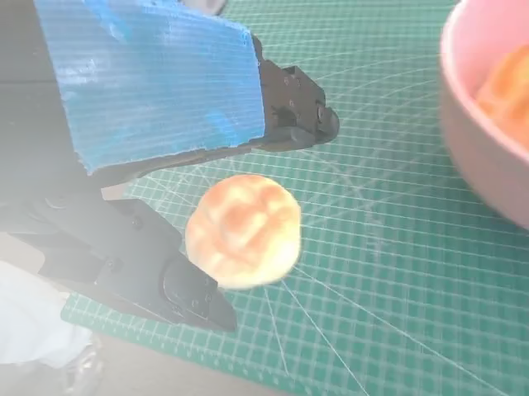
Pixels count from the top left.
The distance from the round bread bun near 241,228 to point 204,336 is 77 mm.
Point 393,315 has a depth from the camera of 196 mm.
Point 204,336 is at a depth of 209 mm.
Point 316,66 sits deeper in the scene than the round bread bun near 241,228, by 122 mm.
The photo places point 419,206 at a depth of 228 mm.
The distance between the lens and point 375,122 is 271 mm.
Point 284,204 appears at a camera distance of 208 mm.
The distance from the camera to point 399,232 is 221 mm.
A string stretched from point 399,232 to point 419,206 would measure 26 mm.
